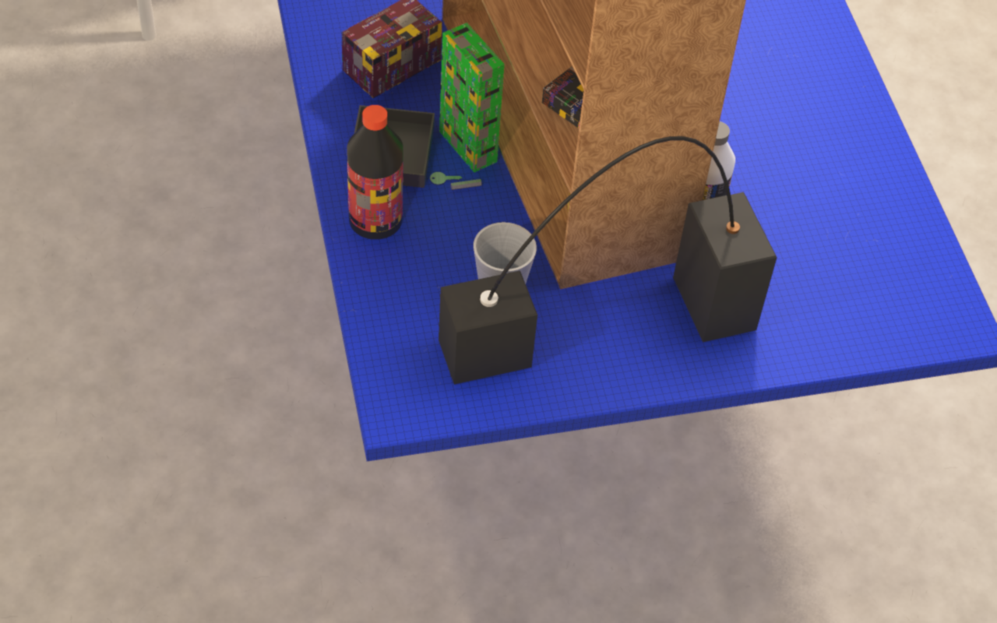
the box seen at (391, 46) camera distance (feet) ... 7.8
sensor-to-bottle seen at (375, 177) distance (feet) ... 7.1
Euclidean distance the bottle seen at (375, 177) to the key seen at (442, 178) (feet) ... 0.6
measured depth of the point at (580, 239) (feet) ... 7.1
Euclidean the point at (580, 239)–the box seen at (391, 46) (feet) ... 1.4
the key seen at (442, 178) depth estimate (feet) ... 7.7
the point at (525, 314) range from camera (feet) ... 6.8
